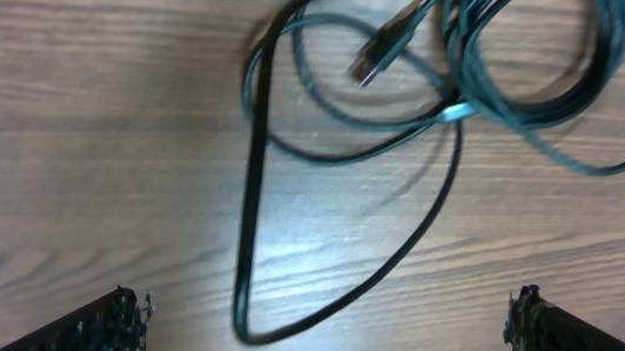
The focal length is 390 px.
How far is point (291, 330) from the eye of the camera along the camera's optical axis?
11.95 inches

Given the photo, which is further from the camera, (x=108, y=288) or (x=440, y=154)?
(x=108, y=288)

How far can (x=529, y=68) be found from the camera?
0.739 ft

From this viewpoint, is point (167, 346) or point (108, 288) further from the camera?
point (167, 346)

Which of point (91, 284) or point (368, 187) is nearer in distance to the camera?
point (368, 187)

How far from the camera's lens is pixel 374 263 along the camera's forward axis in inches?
11.04

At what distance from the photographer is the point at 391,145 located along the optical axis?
0.784 ft

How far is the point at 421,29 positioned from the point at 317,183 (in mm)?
112

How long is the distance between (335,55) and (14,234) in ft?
0.767

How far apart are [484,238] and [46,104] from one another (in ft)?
0.964

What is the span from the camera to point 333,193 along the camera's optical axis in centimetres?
25.5

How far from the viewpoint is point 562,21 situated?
21.5cm

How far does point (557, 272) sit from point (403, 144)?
0.571 feet

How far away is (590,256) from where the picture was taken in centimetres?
28.8

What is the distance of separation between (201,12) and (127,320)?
0.167 meters

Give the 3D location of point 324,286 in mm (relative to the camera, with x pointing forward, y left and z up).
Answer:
(287, -9, -83)

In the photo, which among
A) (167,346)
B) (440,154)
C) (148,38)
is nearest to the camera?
(148,38)

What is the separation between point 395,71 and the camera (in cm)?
22.3

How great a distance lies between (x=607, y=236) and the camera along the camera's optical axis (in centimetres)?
28.1

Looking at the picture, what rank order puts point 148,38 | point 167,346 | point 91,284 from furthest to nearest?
point 167,346, point 91,284, point 148,38

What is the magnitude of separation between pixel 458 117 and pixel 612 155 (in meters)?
0.129

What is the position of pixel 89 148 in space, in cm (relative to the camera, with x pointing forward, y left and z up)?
(23.4, 13.2, 1.6)

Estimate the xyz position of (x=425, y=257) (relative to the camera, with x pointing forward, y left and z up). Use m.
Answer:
(0.281, -0.083, -0.061)
